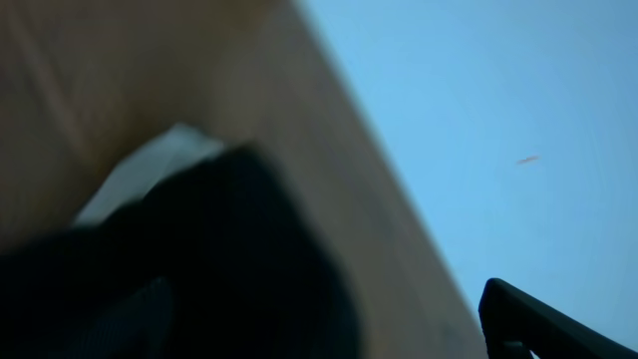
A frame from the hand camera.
The real-world distance between point column 336, row 257 and point column 234, row 52 is approximately 235 mm.
In this image, the depth of point column 465, row 29 is roughly 375 mm.
The camera sees point column 263, row 141 at a depth of 316 mm.
The direct distance between point column 263, row 141 and point column 13, row 244 works out to 196 mm.
